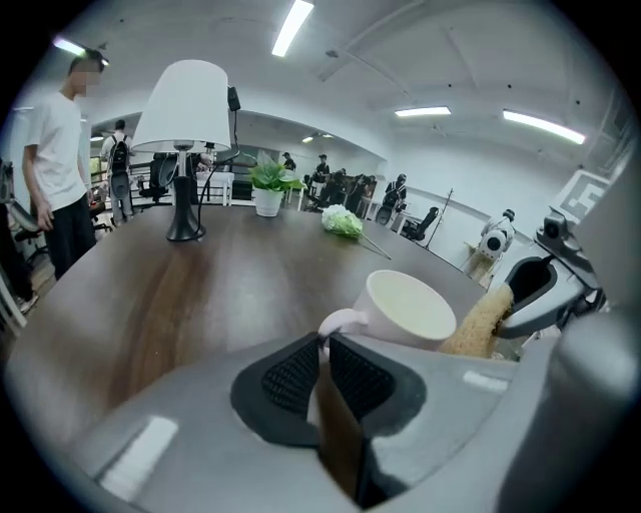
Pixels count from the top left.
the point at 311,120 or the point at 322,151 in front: the point at 311,120
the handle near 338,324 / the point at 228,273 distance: 0.20 metres
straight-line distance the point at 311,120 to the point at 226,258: 3.97 metres
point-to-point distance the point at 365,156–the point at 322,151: 1.38 metres
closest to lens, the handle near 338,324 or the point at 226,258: the handle near 338,324
